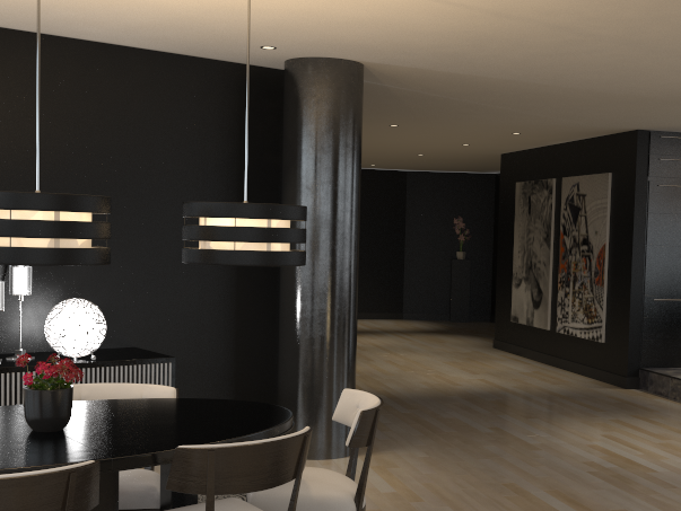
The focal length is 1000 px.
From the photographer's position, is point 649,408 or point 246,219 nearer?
point 246,219

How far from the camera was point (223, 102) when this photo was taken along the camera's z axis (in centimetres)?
706

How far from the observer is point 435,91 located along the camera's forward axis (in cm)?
817

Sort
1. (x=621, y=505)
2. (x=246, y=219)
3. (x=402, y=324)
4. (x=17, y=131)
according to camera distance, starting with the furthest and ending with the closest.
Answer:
(x=402, y=324) > (x=17, y=131) > (x=621, y=505) > (x=246, y=219)

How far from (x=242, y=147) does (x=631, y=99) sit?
130 inches

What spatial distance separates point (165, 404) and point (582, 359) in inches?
303

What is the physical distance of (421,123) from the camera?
10500 mm

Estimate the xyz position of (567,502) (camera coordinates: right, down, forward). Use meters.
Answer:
(1.35, 1.47, 5.80)

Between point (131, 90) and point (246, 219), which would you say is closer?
point (246, 219)

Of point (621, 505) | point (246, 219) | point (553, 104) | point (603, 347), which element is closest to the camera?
point (246, 219)

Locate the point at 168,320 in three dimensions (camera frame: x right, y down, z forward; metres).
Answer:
(-1.16, 0.45, 6.87)

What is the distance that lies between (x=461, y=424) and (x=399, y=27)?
3.73 meters

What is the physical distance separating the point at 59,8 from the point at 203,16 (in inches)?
30.3

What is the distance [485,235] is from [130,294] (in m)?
12.2

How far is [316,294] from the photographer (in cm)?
680

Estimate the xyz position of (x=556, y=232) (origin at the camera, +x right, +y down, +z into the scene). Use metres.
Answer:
(2.64, -0.28, 12.09)

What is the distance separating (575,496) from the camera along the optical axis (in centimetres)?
593

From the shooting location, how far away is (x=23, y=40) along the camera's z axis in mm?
6262

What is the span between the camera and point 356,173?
6.92 metres

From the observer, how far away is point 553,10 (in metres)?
5.11

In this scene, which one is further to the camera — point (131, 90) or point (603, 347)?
point (603, 347)

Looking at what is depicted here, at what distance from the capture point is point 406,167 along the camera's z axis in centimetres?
1743

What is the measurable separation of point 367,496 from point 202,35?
2959 millimetres
